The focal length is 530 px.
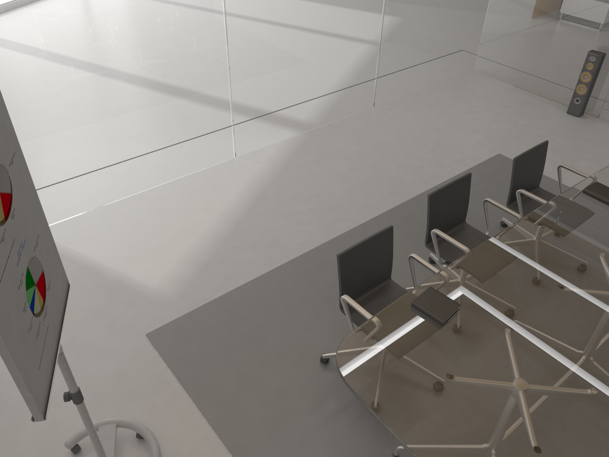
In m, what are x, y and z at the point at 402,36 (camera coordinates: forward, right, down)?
(5.77, 1.07, -2.10)

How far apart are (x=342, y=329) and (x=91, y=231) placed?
2.17 meters

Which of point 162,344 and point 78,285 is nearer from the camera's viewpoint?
point 162,344

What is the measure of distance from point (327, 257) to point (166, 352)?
4.50ft

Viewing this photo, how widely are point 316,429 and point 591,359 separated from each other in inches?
55.8

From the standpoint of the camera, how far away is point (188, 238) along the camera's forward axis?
4147mm

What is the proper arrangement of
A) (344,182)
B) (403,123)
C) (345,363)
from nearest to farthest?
(345,363), (344,182), (403,123)

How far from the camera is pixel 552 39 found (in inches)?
237

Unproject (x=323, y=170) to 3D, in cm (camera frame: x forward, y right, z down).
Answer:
(497, 18, -55)

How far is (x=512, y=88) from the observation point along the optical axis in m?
6.54

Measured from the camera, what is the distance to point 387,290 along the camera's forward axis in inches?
123

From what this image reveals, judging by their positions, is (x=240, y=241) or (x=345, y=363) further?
(x=240, y=241)

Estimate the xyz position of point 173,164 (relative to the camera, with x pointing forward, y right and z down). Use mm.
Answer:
(4707, -1165, -571)

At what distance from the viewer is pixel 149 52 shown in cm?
405

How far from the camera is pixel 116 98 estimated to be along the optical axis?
13.3 ft

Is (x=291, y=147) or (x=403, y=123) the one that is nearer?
(x=291, y=147)

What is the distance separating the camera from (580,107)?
588cm

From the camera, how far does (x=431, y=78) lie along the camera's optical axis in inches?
255

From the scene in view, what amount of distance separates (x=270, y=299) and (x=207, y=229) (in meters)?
0.94

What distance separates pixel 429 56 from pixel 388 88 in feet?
2.27

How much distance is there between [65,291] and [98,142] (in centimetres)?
226

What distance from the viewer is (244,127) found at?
500cm

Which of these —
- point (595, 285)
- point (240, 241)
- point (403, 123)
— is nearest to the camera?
point (595, 285)
